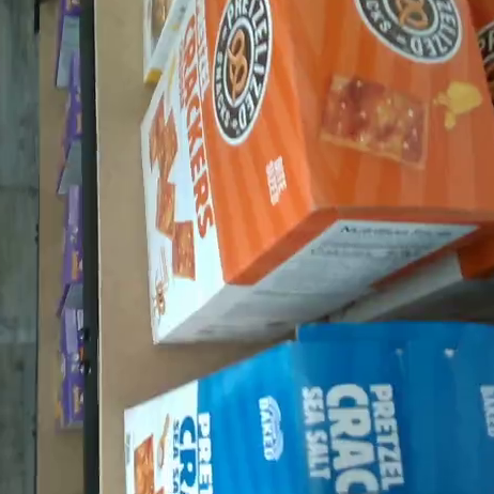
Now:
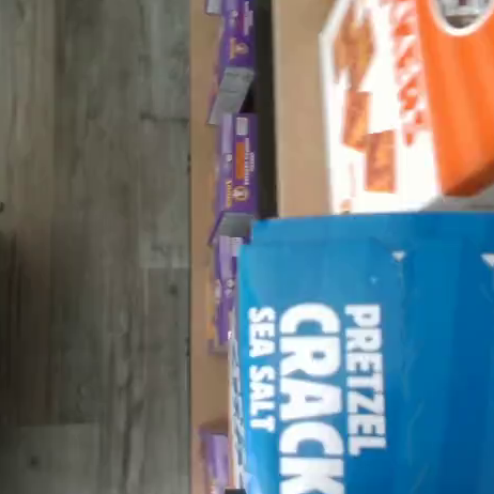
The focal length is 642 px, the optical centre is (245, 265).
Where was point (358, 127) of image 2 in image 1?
[167, 215]
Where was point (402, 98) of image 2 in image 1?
[196, 193]
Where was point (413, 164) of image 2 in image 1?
[205, 253]
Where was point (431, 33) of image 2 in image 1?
[214, 140]
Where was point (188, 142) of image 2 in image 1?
[37, 212]
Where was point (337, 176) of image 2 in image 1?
[155, 259]
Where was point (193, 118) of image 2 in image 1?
[41, 188]
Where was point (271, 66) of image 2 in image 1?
[94, 151]
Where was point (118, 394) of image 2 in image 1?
out of view
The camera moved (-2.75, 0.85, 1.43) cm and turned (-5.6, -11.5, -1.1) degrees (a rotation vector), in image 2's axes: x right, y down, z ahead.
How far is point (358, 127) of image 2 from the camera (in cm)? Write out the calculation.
In image 1: (167, 215)
Lens distortion: small
With the camera's turn undone = (167, 215) rotated by (5.6, 11.5, 1.1) degrees = (298, 151)
Parallax in x = 298 - 358 = -60 px
Pixels from centre = 298 - 245 = 53 px
Depth = (focal length * move right - pixels from centre * move ahead) / parallax = (642 * (-2.75) - 53 * 1.43) / (-60) = (-1765.5 - 75.79) / (-60) = -1841.29 / (-60) = 30.7 cm
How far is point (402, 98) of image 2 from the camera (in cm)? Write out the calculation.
In image 1: (196, 193)
Lens distortion: small
With the camera's turn undone = (196, 193) rotated by (5.6, 11.5, 1.1) degrees = (328, 128)
Parallax in x = 328 - 402 = -74 px
Pixels from centre = 328 - 245 = 83 px
Depth = (focal length * move right - pixels from centre * move ahead) / parallax = (642 * (-2.75) - 83 * 1.43) / (-74) = (-1765.5 - 118.69) / (-74) = -1884.19 / (-74) = 25.5 cm
